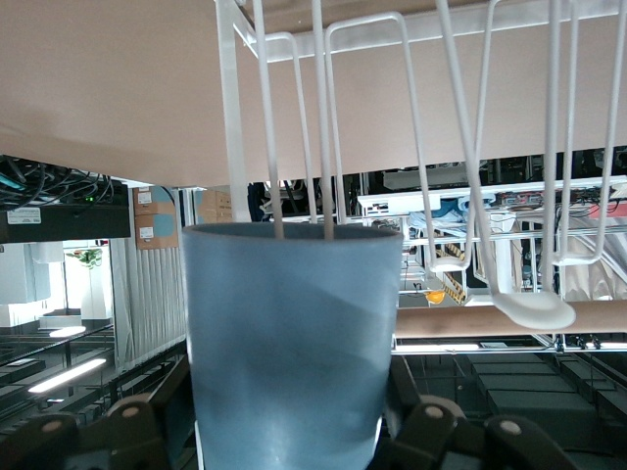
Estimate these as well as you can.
The surface at (96, 209) appears at a camera distance of 77.5 centimeters.
The distance between the camera and the cup @ (292, 339) comes out to 10.8 centimeters.
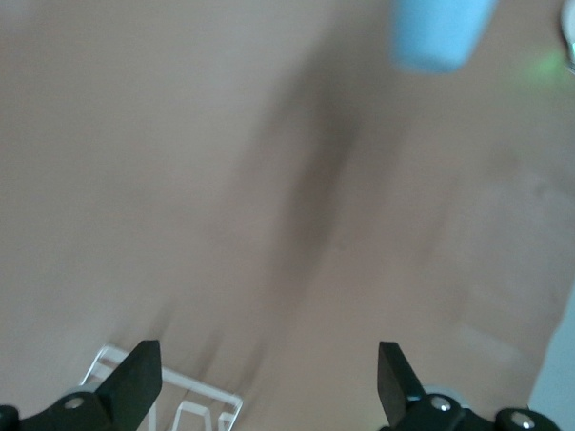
The holder @ (190, 401) appears at a camera distance of 56.3 centimeters.
The distance between the camera and the cup @ (443, 26) comes out to 30.1 centimeters.
